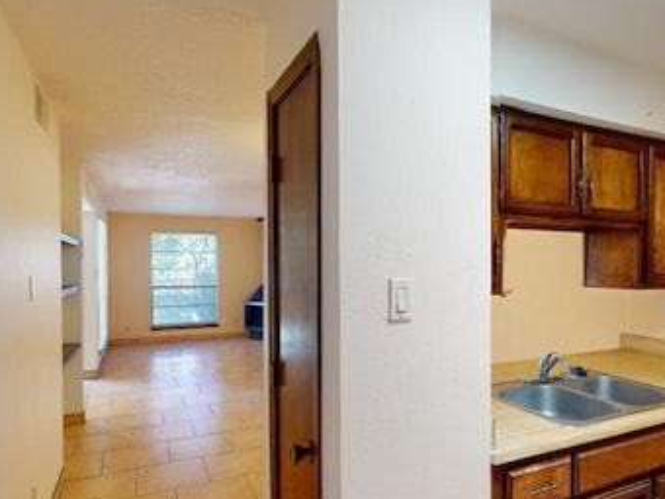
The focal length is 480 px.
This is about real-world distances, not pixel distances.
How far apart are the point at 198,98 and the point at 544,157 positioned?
6.63ft

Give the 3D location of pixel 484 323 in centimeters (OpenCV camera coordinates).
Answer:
(47, 23, 143)

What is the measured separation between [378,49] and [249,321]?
29.5 feet

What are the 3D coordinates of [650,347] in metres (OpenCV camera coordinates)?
(1.97, 0.61, 2.80)

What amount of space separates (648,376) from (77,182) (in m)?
4.61

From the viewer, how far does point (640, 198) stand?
229 cm

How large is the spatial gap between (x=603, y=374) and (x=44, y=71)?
3.25 meters

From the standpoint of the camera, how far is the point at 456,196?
1.39 meters

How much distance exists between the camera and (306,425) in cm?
150

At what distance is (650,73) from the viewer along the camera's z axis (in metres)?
2.25

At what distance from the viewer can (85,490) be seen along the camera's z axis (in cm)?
327

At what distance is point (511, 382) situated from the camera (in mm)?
2305

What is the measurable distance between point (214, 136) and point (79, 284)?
1.94 metres

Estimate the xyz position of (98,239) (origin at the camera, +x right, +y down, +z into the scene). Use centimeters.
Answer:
(-335, -12, 730)

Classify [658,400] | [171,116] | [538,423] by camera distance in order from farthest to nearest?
[171,116] → [658,400] → [538,423]

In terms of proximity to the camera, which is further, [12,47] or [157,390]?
[157,390]

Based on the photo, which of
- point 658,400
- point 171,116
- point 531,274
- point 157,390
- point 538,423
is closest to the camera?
point 538,423

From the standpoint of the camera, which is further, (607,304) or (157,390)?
(157,390)

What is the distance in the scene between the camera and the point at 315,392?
4.56ft

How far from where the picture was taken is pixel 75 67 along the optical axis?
2.54 meters

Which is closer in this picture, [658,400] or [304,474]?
[304,474]

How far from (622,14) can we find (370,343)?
164cm

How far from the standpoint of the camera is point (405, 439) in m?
1.31
